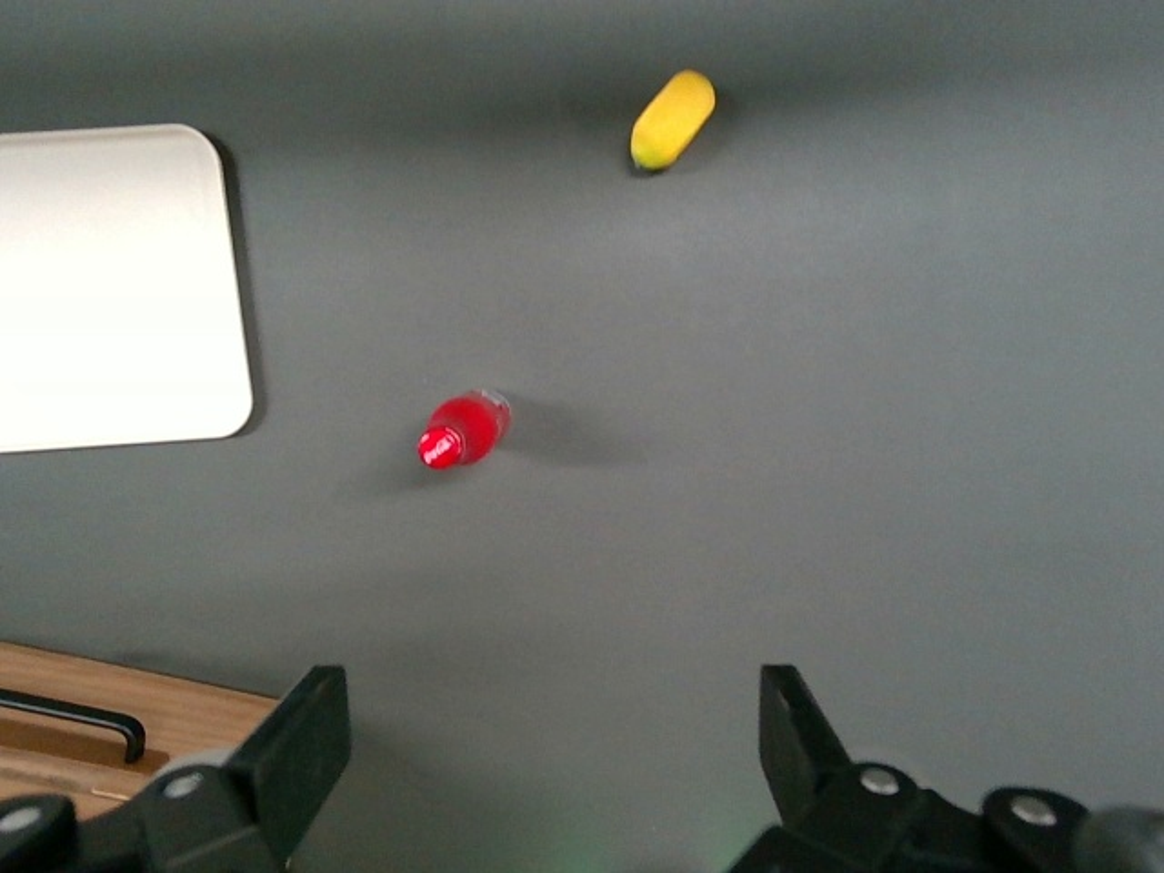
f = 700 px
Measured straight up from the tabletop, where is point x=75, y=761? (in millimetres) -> 141mm
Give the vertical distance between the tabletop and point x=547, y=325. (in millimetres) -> 0mm
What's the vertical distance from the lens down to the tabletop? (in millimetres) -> 636mm
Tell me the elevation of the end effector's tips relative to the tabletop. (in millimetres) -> 490mm
